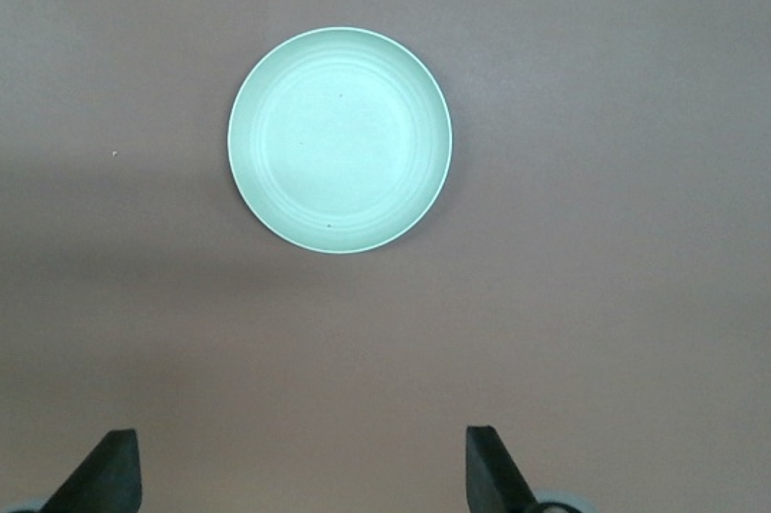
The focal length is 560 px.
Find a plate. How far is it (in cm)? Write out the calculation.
Location: (341, 123)
Edges: (339, 27), (339, 252)
Size in pixels = 252 − 27 = 225 px
True size ≈ 22.9 cm
Distance = focal length × true size ÷ size in pixels = 560 × 22.9 ÷ 225 = 57.0 cm
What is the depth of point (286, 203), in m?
0.589
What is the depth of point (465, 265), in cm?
61.3
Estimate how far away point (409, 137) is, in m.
0.582
